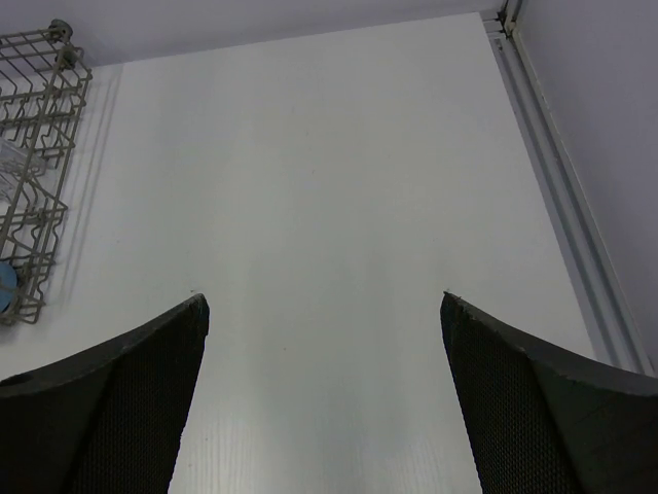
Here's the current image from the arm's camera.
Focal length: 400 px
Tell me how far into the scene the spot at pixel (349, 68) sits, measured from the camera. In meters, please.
Estimated at 0.62 m.
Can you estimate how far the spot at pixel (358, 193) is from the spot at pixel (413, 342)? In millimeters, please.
Approximately 202 mm.
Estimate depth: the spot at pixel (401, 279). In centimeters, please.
Roughly 47 cm from the viewpoint.
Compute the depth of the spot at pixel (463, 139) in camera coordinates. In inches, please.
Its depth is about 22 in.
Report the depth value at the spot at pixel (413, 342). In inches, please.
The camera is 17 in from the spot at pixel (413, 342).
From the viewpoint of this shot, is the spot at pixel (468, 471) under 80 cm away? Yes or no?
Yes
